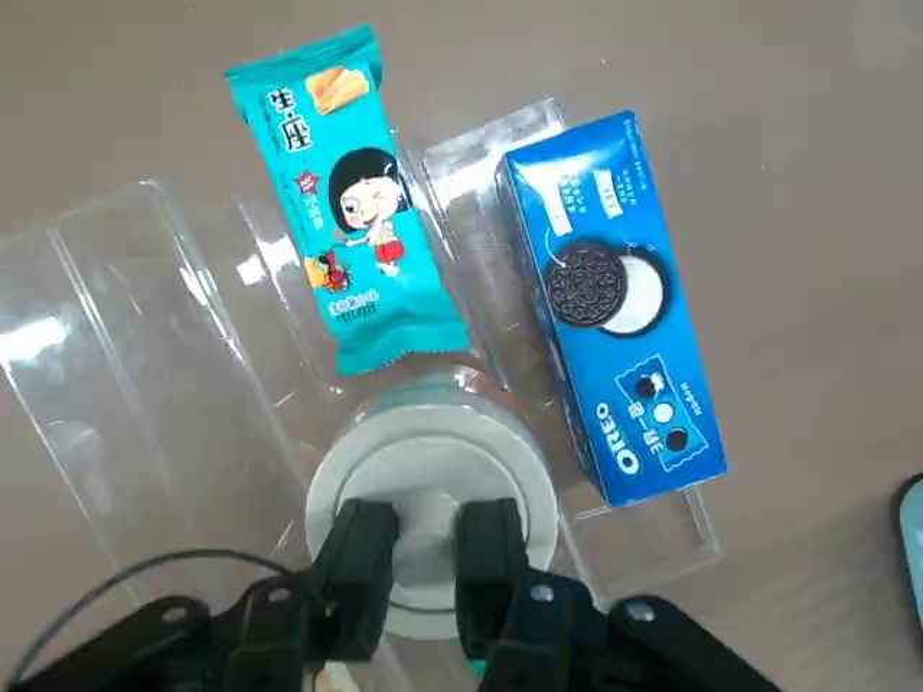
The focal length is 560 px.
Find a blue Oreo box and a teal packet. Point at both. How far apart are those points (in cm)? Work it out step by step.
Blue Oreo box: at (607, 294), depth ≈ 25.4 cm
Teal packet: at (309, 101), depth ≈ 20.0 cm
Gap in the image plane ≈ 13.7 cm
Depth gap = 25.4 − 20.0 = 5.4 cm
Straight-line distance = √(gap in the image plane² + depth gap²) = √(13.7² + 5.4²) = 14.7 cm
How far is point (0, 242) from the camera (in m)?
0.317
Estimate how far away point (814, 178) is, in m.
0.333
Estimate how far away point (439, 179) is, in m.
0.324
